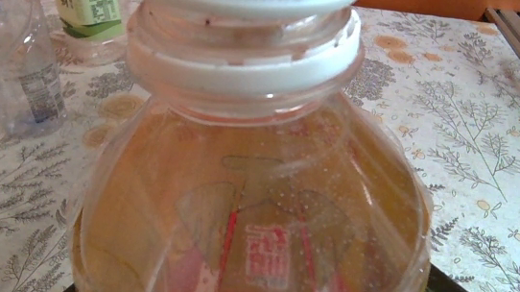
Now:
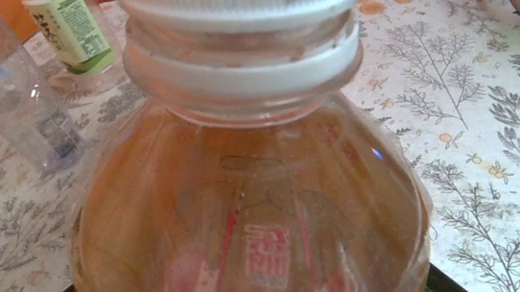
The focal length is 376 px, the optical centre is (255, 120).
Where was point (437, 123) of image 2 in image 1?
[474, 187]
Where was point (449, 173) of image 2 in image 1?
[490, 245]
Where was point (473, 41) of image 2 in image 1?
[505, 114]
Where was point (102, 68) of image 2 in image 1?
[104, 39]
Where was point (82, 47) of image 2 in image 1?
[91, 8]
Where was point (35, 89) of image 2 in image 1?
[30, 36]
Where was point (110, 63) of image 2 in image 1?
[114, 37]
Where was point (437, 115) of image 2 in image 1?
[473, 179]
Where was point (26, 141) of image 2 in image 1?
[0, 91]
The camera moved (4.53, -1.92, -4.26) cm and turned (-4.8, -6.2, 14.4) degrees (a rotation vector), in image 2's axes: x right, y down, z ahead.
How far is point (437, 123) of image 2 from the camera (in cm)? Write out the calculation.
In image 1: (474, 187)
Lens distortion: small
Corrected for the turn = (474, 187) rotated by (4.8, 6.2, -14.4) degrees = (537, 93)
Parallax in x = 537 - 437 = 100 px
Pixels from centre = 537 - 255 = 282 px
Depth = (focal length * move right - pixels from centre * move ahead) / parallax = (376 * 4.53 - 282 * (-4.26)) / 100 = (1703.28 - (-1201.32)) / 100 = 2904.6 / 100 = 29.0 cm
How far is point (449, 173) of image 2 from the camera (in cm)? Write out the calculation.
In image 1: (490, 245)
Lens distortion: small
Corrected for the turn = (490, 245) rotated by (4.8, 6.2, -14.4) degrees = (568, 149)
Parallax in x = 568 - 449 = 119 px
Pixels from centre = 568 - 255 = 313 px
Depth = (focal length * move right - pixels from centre * move ahead) / parallax = (376 * 4.53 - 313 * (-4.26)) / 119 = (1703.28 - (-1333.38)) / 119 = 3036.66 / 119 = 25.5 cm
